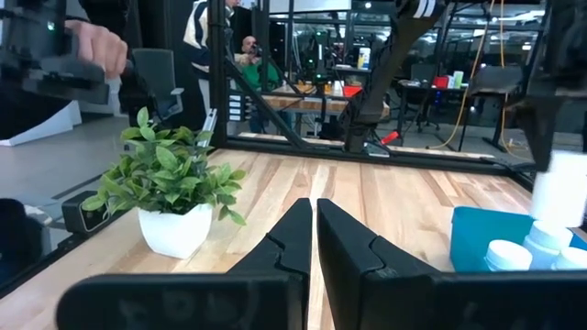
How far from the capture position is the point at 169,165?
0.999 feet

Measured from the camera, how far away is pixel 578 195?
280 millimetres

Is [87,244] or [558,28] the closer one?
[558,28]

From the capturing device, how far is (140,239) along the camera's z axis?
40.3 cm

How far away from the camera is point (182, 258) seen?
372 millimetres

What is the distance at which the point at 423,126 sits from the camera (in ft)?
12.037

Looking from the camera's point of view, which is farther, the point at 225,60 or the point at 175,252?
the point at 225,60

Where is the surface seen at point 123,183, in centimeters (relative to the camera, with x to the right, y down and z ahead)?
(-18.1, 2.0, 31.8)

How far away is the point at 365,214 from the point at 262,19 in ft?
7.859

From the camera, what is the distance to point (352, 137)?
0.742m

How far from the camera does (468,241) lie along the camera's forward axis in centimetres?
34.3

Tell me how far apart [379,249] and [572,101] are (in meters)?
0.339

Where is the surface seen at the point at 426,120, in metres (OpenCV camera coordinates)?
(1.644, -0.549, 3.647)

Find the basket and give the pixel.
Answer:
(472, 233)

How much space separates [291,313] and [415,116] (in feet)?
12.883

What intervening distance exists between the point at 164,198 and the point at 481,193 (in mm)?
594

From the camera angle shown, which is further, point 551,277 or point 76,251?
point 76,251

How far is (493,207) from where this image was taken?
0.546m
